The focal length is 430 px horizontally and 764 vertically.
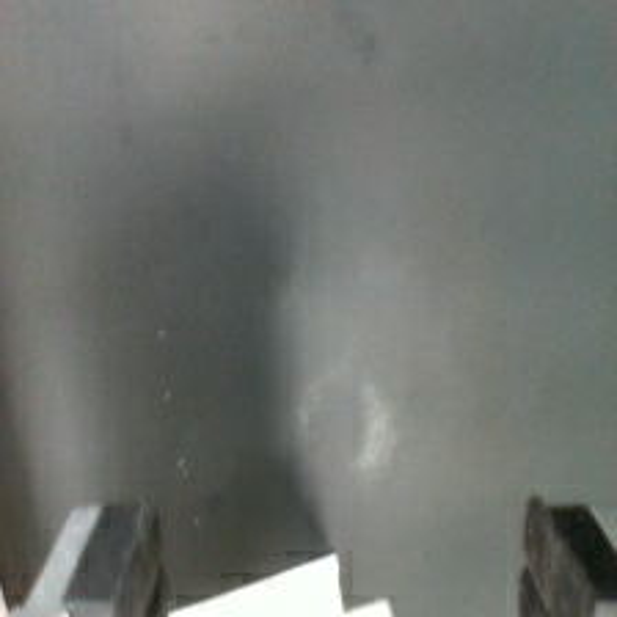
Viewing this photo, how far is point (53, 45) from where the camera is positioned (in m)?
0.11

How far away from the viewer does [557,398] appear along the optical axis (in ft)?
0.59

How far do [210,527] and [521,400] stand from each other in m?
0.12

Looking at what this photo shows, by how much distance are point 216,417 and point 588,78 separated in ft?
0.46

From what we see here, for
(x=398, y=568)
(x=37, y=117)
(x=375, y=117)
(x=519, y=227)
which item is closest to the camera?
(x=37, y=117)

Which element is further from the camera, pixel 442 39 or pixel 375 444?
pixel 375 444

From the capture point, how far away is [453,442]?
0.564 feet

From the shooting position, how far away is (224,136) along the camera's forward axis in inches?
4.82

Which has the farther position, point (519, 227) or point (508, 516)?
point (508, 516)

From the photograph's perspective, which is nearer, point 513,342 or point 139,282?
point 139,282

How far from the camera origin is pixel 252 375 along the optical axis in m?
0.14

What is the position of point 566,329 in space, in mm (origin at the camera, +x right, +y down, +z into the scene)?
(99, 6, 171)

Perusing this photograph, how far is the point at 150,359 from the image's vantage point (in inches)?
5.26

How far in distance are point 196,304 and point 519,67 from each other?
4.30 inches

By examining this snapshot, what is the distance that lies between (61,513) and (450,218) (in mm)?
138

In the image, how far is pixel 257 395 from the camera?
14.6 cm

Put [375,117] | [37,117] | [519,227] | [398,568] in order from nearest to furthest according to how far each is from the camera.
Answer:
[37,117]
[375,117]
[519,227]
[398,568]

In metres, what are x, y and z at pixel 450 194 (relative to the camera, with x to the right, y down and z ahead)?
(0.045, -0.020, 0.144)

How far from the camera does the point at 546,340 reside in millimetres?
170

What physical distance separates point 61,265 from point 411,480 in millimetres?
128

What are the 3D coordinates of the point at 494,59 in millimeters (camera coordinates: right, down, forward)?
(56, -43, 135)

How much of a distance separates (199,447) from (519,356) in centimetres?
12.1

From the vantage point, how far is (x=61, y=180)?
116 mm
